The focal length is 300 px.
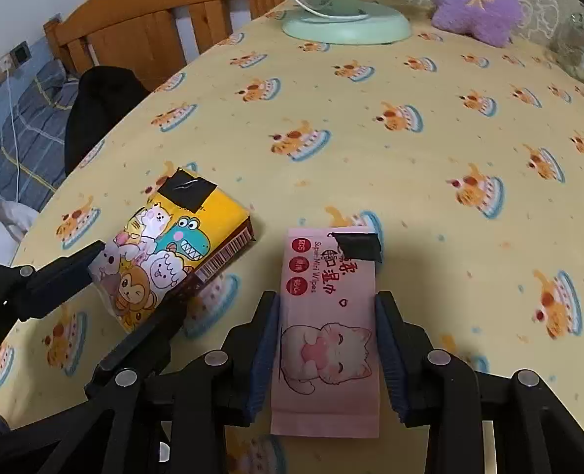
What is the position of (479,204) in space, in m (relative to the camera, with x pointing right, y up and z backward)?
(0.106, 0.018, -0.149)

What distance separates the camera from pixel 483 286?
12.2cm

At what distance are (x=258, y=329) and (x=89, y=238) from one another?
5.57 inches

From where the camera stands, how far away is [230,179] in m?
0.178

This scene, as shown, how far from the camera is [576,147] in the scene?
0.169 meters

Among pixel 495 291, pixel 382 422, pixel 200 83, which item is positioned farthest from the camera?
pixel 200 83

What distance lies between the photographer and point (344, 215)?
15.4 cm

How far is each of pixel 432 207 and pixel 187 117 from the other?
7.73 inches

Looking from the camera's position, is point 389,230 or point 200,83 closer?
point 389,230

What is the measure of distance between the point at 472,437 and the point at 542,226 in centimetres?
15.0

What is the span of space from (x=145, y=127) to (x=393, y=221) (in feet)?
0.695

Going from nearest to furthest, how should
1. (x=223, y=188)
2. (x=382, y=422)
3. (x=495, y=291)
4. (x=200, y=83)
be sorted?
(x=382, y=422)
(x=495, y=291)
(x=223, y=188)
(x=200, y=83)

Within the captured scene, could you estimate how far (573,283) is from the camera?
11.1 cm

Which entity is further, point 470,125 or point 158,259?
point 470,125

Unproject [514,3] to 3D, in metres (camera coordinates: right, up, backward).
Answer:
(0.300, 0.329, -0.240)

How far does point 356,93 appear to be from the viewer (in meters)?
0.221

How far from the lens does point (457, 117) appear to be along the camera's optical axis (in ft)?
0.640

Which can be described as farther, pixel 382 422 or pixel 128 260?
pixel 128 260

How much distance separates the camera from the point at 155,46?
61.9 centimetres

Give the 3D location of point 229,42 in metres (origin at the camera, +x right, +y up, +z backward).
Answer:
(-0.085, 0.242, -0.319)

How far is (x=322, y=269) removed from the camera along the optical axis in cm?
12.5

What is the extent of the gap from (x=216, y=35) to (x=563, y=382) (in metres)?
0.753

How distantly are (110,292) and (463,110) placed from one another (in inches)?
10.44
